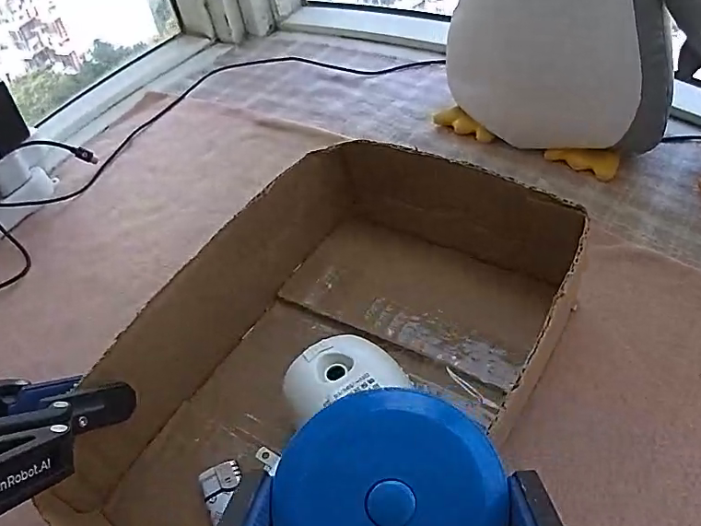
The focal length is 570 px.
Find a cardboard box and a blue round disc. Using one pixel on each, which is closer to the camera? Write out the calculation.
Cardboard box: at (438, 260), depth ~ 33.5 cm
Blue round disc: at (387, 493), depth ~ 10.9 cm
Compare the depths: 10.9 < 33.5
Closer to the camera: blue round disc
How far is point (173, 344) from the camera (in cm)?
27.9
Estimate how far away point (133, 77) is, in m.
0.561
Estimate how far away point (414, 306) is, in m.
0.314
